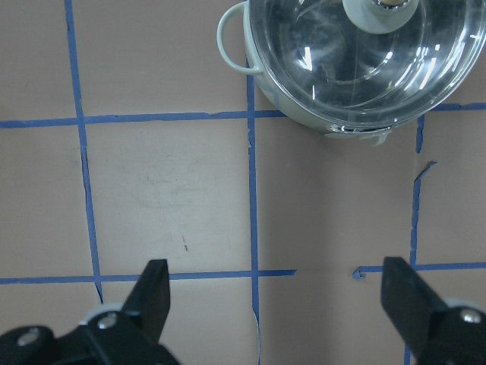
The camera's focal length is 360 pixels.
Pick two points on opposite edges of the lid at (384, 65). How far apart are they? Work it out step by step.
Real size ≈ 21.0 cm
Opposite edges: (264, 65), (471, 65)
Size in pixels = 471 - 264 = 207 px
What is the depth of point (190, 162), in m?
0.508
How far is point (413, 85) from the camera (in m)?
0.395
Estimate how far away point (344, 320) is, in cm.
55.1
